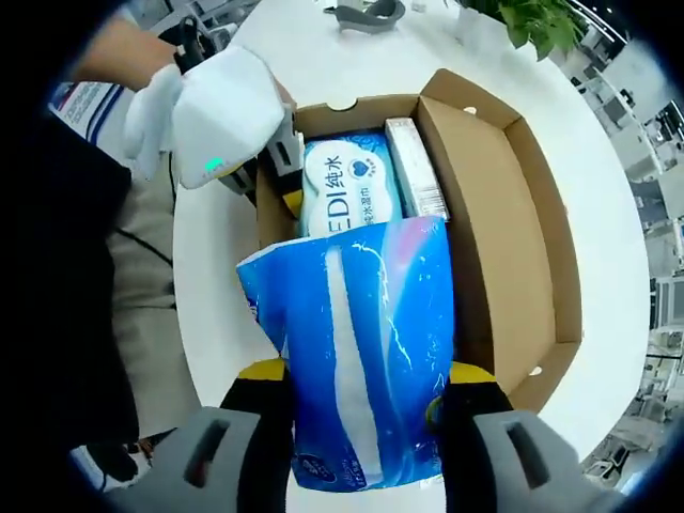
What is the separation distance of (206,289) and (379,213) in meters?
0.227

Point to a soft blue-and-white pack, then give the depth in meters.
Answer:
(359, 354), 0.074 meters

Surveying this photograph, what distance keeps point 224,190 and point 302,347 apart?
0.875 feet

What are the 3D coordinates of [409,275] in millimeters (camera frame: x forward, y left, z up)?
(80, -18, -5)

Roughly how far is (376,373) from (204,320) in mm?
258

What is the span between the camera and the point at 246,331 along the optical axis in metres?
0.227

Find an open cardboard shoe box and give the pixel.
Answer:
(486, 321)

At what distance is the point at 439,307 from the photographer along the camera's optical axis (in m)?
0.082

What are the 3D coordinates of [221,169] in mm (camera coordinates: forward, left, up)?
(91, 70, 46)

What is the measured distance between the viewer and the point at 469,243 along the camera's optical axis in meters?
0.159

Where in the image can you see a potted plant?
(535, 22)

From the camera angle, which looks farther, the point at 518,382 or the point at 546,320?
the point at 546,320

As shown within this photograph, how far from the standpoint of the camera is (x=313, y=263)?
0.082m

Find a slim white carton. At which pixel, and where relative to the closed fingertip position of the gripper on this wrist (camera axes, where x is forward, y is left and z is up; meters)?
(415, 171), offset (0.056, -0.037, 0.134)

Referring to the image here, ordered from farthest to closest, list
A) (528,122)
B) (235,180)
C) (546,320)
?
(528,122)
(546,320)
(235,180)

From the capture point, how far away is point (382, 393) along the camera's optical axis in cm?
7.1

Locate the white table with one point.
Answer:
(342, 64)

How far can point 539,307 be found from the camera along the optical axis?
0.181 metres

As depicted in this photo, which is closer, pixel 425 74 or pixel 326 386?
pixel 326 386

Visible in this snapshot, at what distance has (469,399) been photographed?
66mm

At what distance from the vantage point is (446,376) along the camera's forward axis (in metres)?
0.078

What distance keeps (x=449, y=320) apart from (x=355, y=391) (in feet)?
0.149
